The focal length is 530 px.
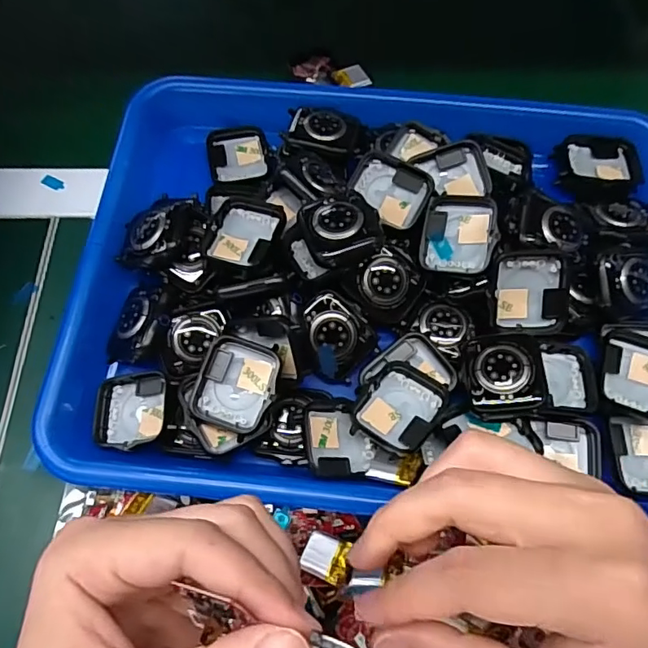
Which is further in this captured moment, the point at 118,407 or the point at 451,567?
the point at 118,407

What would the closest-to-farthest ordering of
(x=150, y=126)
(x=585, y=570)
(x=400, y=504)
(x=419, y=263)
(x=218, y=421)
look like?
1. (x=585, y=570)
2. (x=400, y=504)
3. (x=218, y=421)
4. (x=419, y=263)
5. (x=150, y=126)

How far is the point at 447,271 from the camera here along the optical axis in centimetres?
27.6

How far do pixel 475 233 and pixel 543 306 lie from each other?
0.166 feet

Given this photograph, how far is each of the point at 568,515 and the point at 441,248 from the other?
6.14 inches

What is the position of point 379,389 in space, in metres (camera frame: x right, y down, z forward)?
(0.028, 0.033, 0.264)

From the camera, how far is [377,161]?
0.288 meters

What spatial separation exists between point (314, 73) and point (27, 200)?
0.229 meters

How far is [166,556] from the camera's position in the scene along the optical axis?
0.143 m

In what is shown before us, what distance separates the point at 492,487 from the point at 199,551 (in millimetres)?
91

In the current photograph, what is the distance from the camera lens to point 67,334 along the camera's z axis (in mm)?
257

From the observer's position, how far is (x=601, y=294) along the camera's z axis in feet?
0.897

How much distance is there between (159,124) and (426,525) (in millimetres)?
275

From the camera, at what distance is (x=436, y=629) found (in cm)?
17.0

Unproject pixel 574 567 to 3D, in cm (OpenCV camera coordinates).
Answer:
(6.8, 6.6, 14.6)

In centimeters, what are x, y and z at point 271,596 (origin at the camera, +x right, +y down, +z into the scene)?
(-1.4, 7.0, 13.5)

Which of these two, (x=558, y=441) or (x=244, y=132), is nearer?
(x=558, y=441)

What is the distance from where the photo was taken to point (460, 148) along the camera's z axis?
295 mm

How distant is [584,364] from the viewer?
26.6 cm

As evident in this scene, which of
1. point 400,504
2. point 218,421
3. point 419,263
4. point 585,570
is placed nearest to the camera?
point 585,570

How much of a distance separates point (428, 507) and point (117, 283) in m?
0.196

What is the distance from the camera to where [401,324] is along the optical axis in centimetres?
27.7

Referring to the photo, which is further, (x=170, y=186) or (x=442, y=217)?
(x=170, y=186)
